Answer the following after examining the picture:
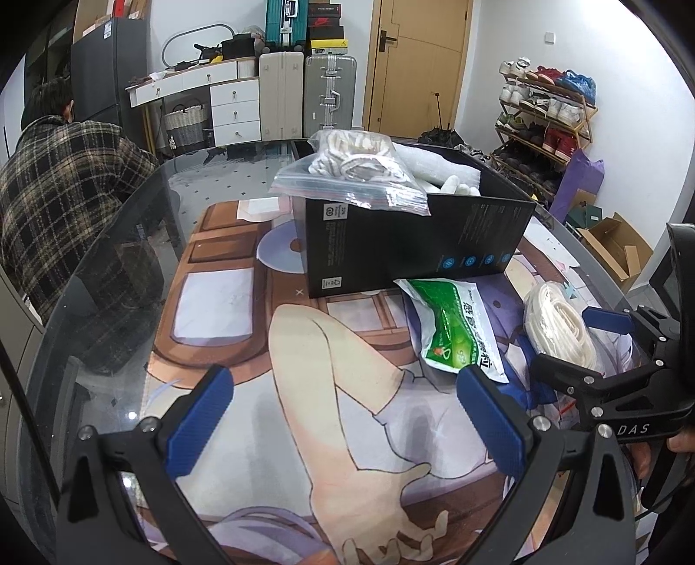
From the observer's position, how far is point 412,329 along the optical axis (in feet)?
0.545

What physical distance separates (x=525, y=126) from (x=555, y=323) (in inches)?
72.02

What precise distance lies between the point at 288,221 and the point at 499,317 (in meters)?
0.202

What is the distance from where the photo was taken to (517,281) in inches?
8.25

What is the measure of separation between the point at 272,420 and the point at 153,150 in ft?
7.861

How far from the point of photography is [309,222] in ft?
0.447

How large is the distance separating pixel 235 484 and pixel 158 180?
1.519ft

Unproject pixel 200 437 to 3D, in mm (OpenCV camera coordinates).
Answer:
(-50, 51, 71)

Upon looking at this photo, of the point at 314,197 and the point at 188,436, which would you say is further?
the point at 314,197

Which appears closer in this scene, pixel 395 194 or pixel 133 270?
pixel 395 194

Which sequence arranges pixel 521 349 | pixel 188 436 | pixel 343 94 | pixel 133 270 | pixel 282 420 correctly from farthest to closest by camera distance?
pixel 343 94, pixel 133 270, pixel 521 349, pixel 282 420, pixel 188 436

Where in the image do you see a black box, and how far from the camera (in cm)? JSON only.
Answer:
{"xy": [413, 244], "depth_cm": 16.4}

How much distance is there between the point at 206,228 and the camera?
23.0 cm

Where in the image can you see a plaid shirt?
(65, 209)

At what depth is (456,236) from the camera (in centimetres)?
16.8

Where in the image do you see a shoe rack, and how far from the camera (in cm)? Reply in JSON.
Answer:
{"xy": [541, 116], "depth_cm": 98.3}

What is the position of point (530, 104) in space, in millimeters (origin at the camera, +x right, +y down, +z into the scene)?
(1078, -1081, 994)

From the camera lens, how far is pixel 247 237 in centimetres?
22.1

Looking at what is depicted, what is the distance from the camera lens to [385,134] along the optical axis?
2.172m

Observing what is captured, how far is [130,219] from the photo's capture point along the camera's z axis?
0.833ft
